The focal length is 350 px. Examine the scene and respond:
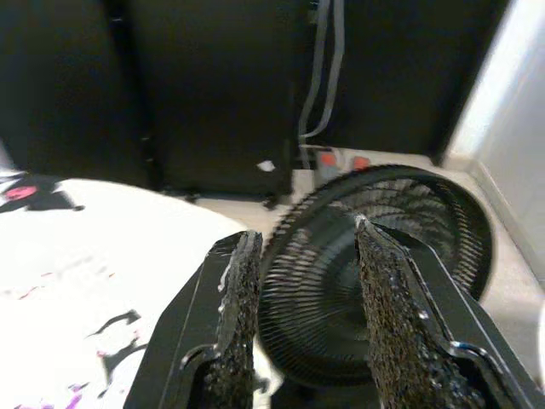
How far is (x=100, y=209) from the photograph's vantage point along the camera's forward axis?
0.51m

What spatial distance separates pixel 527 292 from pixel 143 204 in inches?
38.78

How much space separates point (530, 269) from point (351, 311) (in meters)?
0.83

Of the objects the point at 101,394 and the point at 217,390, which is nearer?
the point at 217,390

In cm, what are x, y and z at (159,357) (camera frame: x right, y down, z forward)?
(-2.0, 2.7, 6.2)

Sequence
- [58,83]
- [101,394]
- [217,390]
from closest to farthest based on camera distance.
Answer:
[217,390] < [101,394] < [58,83]

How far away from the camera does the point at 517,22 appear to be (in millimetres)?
1147

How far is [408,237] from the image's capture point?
8.7 centimetres

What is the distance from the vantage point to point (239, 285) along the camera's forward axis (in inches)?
3.04

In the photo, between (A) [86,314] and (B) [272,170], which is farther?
(B) [272,170]

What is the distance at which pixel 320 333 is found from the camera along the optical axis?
1.558 feet

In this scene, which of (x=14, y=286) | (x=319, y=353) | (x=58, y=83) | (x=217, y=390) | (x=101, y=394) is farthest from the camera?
(x=58, y=83)

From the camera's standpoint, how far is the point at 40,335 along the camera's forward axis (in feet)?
1.13

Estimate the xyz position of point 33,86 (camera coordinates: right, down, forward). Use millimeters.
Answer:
(-642, -314, 929)

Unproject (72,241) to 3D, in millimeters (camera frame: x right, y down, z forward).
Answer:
(-262, 48, 452)

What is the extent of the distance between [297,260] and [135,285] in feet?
0.63

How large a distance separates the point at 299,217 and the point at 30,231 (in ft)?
1.17

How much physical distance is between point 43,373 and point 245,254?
1.105 feet

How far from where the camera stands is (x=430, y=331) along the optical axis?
2.45 inches

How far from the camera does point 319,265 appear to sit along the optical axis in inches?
16.54

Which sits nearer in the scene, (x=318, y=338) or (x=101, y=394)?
(x=101, y=394)

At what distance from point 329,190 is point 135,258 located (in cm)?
25.8

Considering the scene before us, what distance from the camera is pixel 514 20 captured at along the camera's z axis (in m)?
1.14
